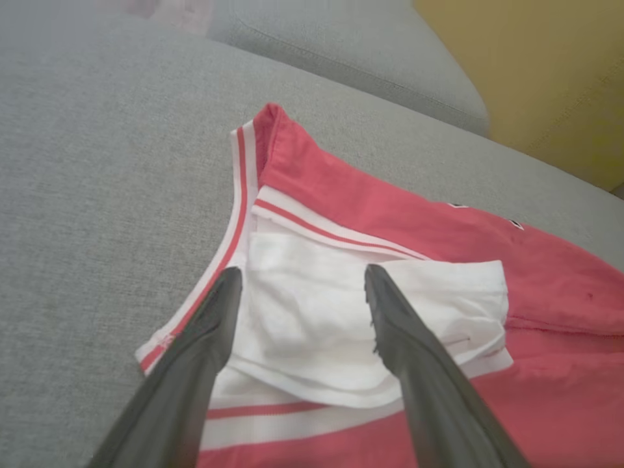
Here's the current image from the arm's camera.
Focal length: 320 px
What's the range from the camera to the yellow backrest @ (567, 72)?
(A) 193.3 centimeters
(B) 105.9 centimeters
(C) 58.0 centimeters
C
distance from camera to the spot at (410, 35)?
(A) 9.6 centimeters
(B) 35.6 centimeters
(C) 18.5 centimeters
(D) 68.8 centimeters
D
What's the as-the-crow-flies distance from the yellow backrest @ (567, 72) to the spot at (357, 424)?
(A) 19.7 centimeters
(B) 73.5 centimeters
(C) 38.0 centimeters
B
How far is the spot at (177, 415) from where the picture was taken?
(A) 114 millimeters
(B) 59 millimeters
B
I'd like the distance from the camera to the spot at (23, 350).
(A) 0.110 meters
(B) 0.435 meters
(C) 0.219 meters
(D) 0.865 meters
A
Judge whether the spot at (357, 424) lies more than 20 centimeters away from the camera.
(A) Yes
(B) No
B
